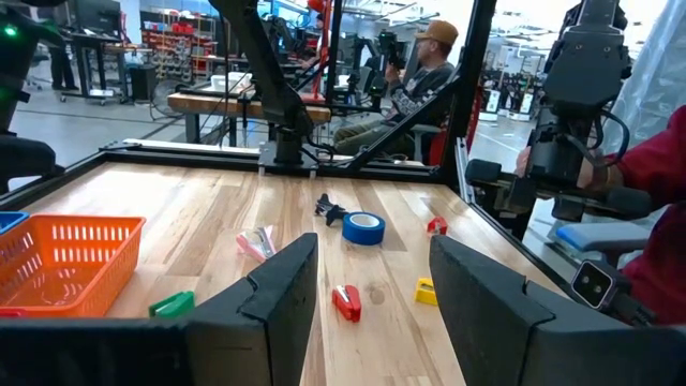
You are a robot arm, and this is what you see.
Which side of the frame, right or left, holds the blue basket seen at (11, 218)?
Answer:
left
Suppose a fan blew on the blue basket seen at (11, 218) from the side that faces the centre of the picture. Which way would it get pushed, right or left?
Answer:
left
